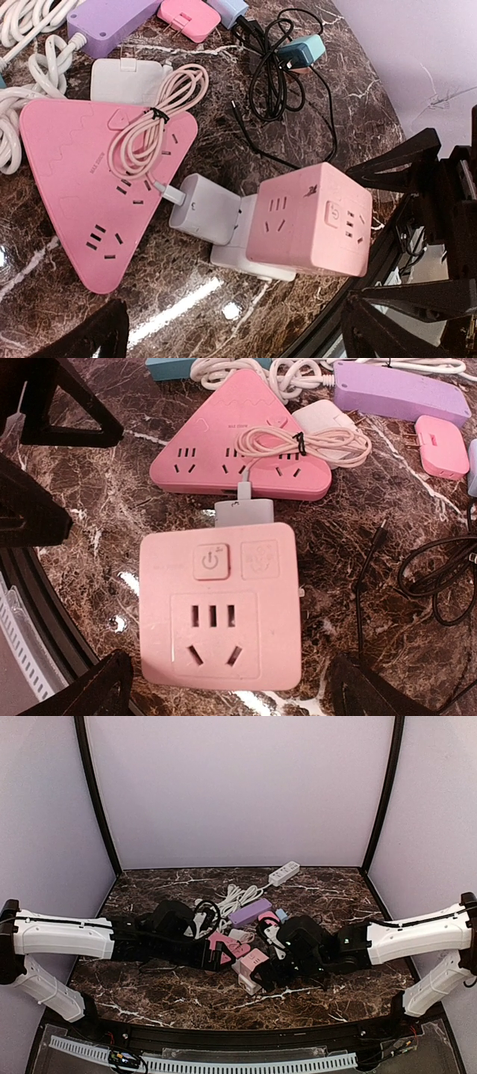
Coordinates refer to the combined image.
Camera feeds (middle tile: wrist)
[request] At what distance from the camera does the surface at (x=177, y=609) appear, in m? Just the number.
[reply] 0.087
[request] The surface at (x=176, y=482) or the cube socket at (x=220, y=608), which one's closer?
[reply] cube socket at (x=220, y=608)
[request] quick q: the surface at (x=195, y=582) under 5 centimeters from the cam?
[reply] no
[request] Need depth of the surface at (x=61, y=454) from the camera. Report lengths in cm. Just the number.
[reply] 29.2
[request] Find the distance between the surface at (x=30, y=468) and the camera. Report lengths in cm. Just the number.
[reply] 30.4
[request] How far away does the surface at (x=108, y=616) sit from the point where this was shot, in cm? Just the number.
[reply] 21.5
